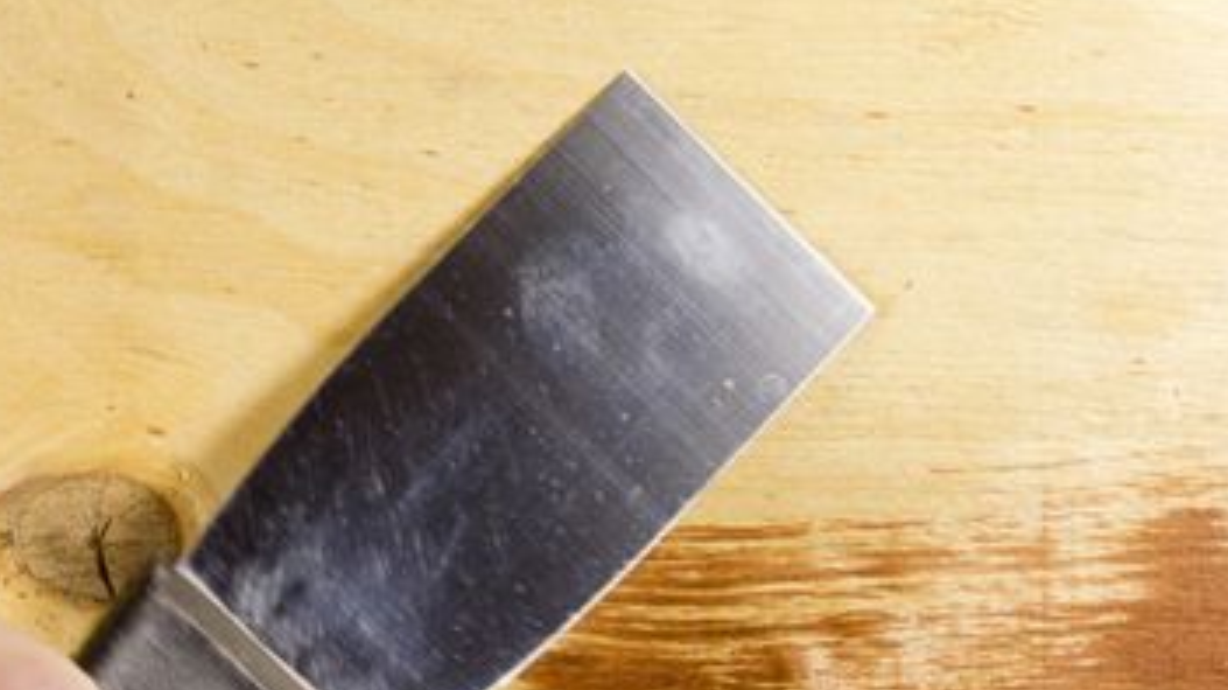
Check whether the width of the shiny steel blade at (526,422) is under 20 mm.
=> no
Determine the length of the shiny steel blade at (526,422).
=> roughly 87 mm
